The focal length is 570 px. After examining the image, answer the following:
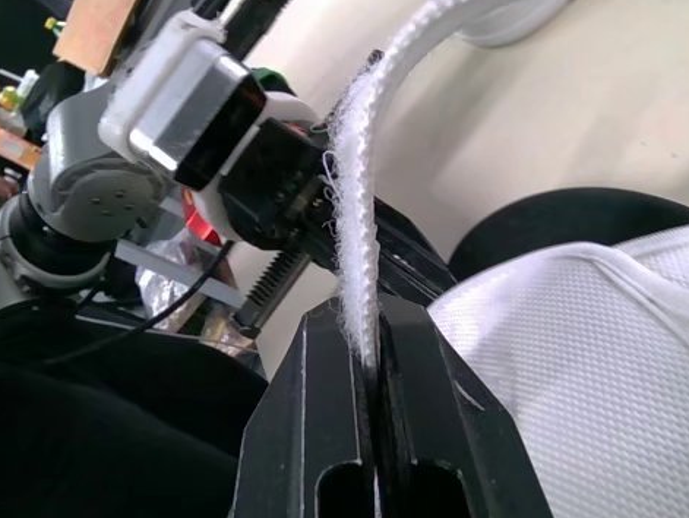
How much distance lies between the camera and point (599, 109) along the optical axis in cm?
21.7

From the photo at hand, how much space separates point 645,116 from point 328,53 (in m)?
0.29

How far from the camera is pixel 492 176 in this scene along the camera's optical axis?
0.790 ft

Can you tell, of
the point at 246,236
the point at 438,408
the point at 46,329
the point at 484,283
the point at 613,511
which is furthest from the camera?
the point at 46,329

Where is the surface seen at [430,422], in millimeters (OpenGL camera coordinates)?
(10, -19, -65)

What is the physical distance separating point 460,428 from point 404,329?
17 millimetres

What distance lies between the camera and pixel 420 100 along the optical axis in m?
0.30

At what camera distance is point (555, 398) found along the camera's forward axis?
129 millimetres

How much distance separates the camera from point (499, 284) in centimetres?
15.0

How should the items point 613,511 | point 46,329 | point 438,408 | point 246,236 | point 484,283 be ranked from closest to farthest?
point 438,408, point 613,511, point 484,283, point 246,236, point 46,329

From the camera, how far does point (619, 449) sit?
117mm

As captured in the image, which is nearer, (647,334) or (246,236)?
(647,334)

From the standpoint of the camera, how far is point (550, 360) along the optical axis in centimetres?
13.5

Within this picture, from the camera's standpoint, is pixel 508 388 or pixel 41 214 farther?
pixel 41 214

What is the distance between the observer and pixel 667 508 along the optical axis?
108 millimetres

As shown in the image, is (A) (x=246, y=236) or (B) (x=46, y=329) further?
(B) (x=46, y=329)

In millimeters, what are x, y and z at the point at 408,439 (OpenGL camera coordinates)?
(7, -20, -63)

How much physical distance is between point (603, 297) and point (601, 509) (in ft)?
0.16

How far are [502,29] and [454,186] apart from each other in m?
0.08

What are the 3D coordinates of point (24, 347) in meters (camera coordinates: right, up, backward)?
(-0.200, -0.055, -0.347)

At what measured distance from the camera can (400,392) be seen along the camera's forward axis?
6.8 centimetres

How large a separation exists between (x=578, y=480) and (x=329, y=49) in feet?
1.31

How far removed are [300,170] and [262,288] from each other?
5.3 centimetres
